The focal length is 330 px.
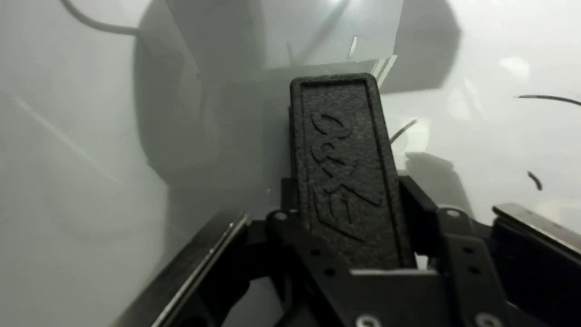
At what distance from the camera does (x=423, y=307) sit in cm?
8.3

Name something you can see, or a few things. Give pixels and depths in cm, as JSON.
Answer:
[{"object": "black eraser", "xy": [341, 159], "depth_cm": 16.3}]

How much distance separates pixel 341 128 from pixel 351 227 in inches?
2.14

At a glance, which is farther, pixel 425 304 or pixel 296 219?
pixel 296 219

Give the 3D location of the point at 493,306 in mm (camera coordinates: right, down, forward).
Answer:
(45, 31, 73)

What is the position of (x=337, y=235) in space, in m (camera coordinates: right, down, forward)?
(0.021, 0.031, 0.143)

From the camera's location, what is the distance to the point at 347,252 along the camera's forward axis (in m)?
0.14

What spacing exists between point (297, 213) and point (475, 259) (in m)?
0.07

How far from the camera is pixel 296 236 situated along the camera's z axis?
10.4 centimetres

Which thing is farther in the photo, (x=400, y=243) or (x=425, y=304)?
(x=400, y=243)

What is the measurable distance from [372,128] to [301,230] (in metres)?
0.09

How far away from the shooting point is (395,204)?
5.82 inches

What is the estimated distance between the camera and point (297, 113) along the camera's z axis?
6.94 inches

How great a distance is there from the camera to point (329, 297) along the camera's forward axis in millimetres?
75

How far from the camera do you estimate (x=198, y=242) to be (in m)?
0.10

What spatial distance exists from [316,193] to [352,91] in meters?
0.07

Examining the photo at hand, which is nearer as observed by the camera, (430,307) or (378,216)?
(430,307)

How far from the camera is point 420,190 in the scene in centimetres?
14.9
